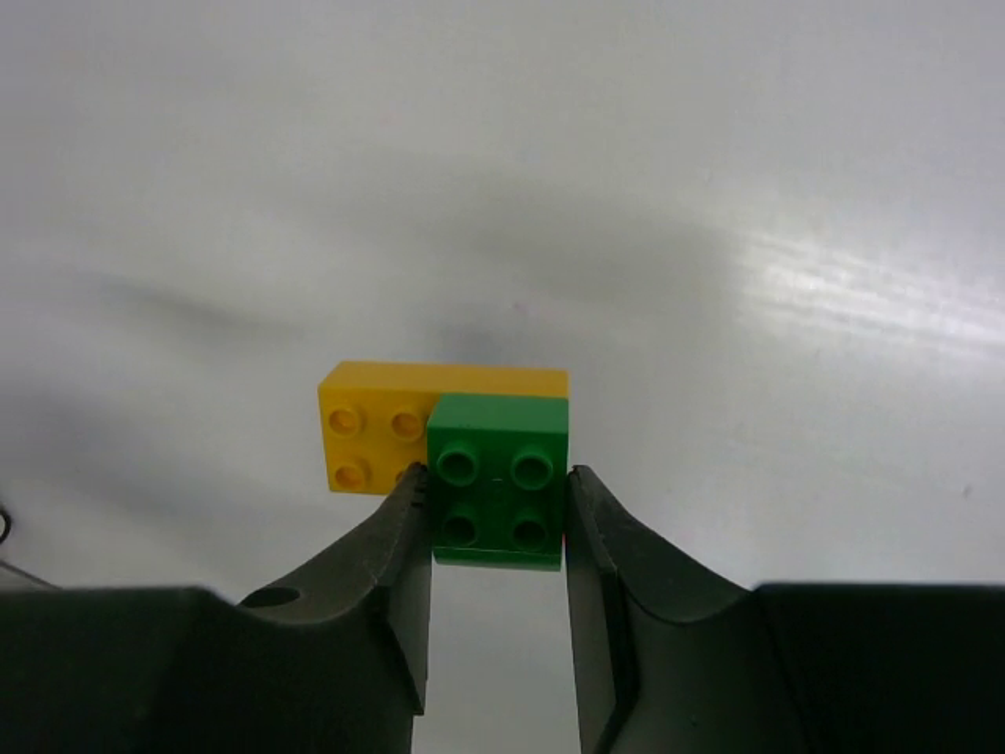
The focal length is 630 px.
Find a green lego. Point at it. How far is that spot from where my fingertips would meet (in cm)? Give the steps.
Where the fingertips would meet: at (499, 474), depth ≈ 14.9 cm
Green lego: at (497, 446), depth ≈ 13.2 cm
Forward = object depth − fingertip depth = 13.2 − 14.9 = -1.7 cm
Right of the fingertips ≈ 0.0 cm
Down from the fingertips ≈ -0.8 cm
Distance = √(forward² + right² + down²) = √((-1.7)² + 0.0² + (-0.8)²) = 1.9 cm
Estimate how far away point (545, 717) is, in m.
0.061
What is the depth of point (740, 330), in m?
0.260
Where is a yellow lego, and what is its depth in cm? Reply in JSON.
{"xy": [379, 404], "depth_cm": 15.0}
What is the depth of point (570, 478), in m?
0.134
